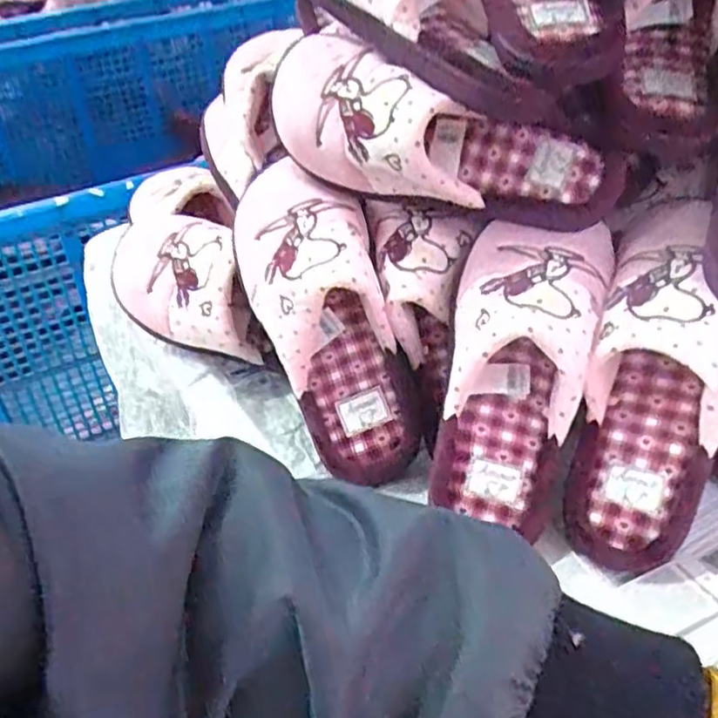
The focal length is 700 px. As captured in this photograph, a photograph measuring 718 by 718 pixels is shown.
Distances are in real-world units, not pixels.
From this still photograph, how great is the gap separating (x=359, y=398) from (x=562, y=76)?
24.3 cm

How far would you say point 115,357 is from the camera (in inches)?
26.74

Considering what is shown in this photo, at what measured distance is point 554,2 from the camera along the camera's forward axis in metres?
0.418

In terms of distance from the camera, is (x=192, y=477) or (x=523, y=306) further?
(x=523, y=306)

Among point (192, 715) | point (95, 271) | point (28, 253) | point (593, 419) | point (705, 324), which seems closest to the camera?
point (192, 715)

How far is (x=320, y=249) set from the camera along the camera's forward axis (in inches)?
18.34

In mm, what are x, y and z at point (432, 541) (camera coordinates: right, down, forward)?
(28, 69, 263)

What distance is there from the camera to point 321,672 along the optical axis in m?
0.237

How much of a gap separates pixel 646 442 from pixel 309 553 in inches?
10.43

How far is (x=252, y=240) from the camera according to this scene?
0.506 metres

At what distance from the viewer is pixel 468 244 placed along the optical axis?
1.634 feet

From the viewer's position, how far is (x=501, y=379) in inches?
17.77

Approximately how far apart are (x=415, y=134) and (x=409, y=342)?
14.5 cm

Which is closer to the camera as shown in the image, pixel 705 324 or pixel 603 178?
pixel 705 324

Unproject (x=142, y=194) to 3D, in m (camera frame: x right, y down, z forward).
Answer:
(-0.226, -0.172, 0.728)

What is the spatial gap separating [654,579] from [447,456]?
0.142 m

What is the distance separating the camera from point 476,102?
45.4 centimetres

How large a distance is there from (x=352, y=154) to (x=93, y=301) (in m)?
0.370

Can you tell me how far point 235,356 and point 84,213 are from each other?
13.73 inches

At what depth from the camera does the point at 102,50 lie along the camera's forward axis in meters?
1.250

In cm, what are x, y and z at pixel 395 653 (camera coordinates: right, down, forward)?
(1.3, 10.3, 24.4)

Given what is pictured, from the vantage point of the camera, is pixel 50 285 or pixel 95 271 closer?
pixel 95 271

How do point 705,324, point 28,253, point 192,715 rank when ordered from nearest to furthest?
point 192,715, point 705,324, point 28,253
